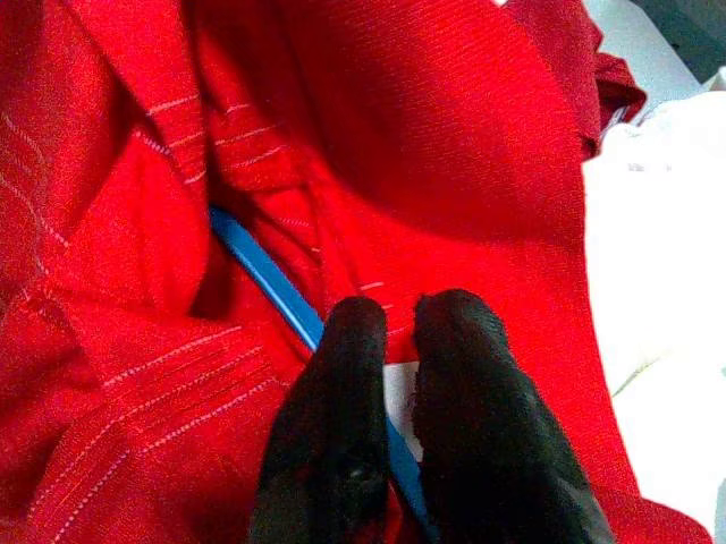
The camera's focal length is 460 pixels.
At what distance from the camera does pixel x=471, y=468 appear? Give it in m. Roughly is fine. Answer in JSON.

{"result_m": 0.06}

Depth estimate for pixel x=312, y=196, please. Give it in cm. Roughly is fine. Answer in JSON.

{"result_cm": 13}

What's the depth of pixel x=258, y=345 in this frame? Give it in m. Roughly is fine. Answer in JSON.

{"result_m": 0.11}

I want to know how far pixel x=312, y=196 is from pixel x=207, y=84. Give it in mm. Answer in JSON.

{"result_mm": 38}

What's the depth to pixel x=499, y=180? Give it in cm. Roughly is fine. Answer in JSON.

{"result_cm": 11}

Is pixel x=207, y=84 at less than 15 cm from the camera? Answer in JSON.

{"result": true}

